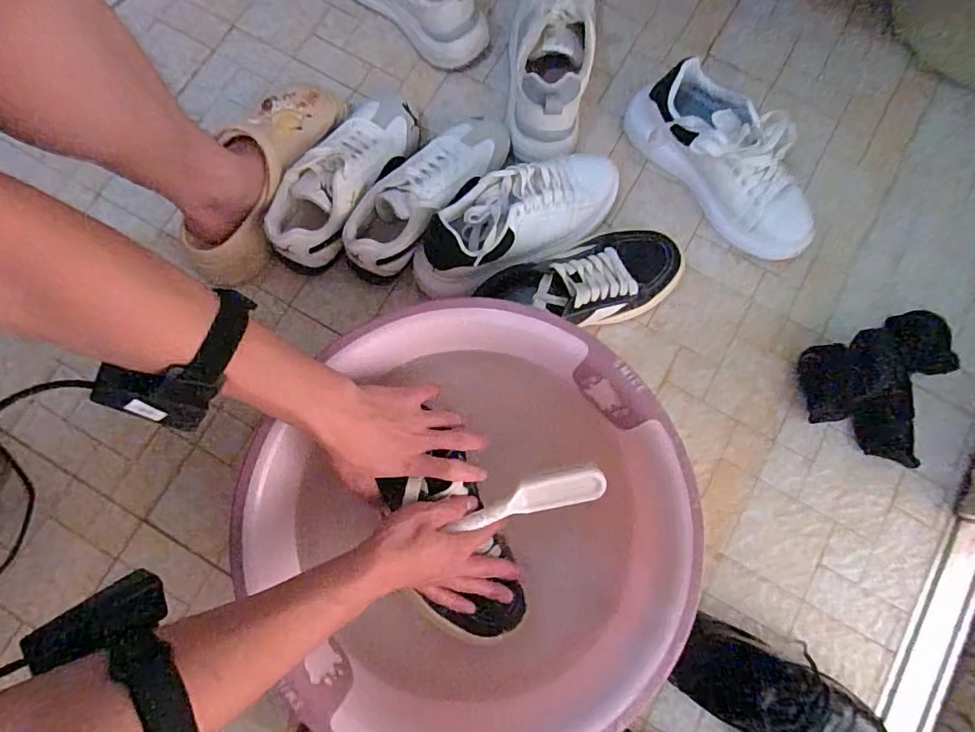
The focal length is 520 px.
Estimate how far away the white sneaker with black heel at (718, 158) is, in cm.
63.8
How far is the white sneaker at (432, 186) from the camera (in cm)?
62.4
